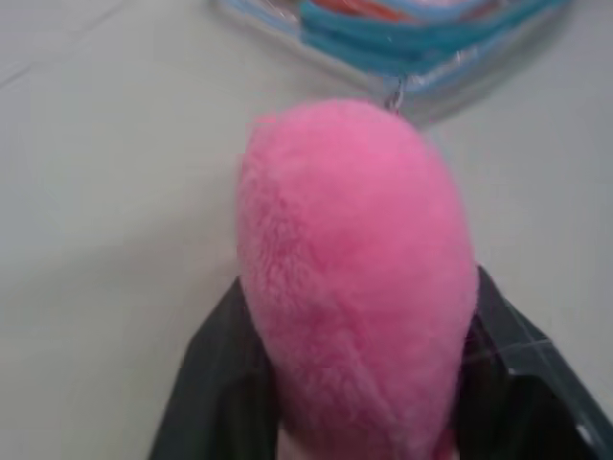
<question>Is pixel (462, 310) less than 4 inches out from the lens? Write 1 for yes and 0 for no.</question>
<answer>1</answer>
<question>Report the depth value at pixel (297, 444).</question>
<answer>Close to 2.5 inches.</answer>
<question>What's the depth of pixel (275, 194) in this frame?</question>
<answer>Somewhere near 2.5 inches.</answer>
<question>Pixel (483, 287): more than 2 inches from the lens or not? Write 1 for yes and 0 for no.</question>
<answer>1</answer>
